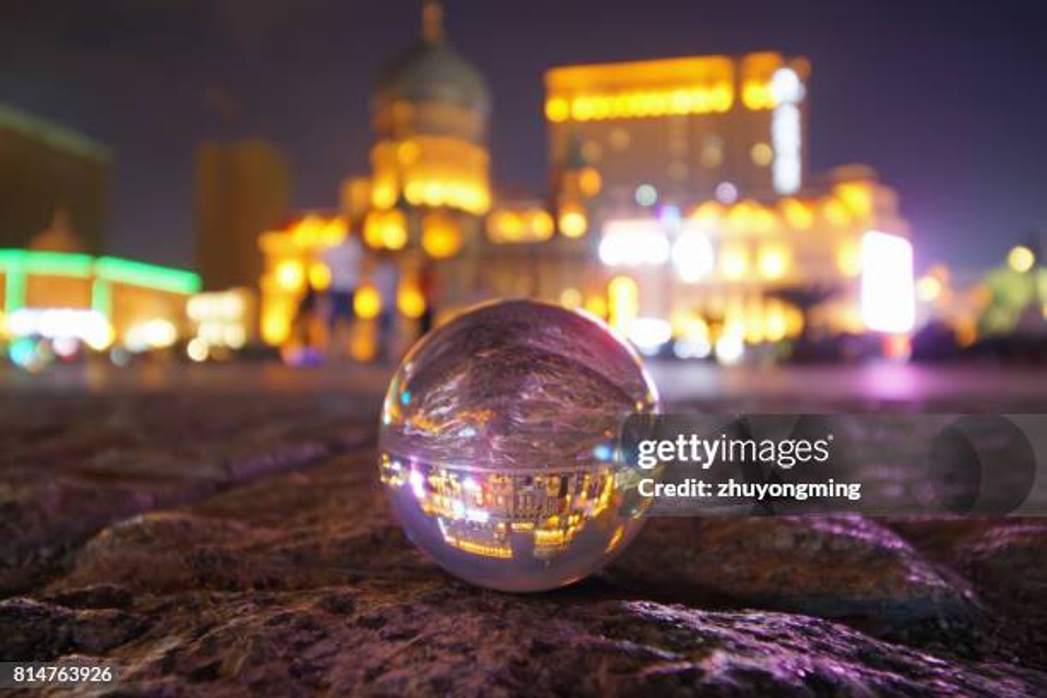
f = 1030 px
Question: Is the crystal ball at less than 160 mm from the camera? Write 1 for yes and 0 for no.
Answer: 0

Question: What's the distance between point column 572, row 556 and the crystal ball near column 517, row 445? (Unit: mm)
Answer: about 34 mm

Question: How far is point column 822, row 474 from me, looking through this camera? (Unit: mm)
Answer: about 289 mm

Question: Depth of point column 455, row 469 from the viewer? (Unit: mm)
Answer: about 286 mm

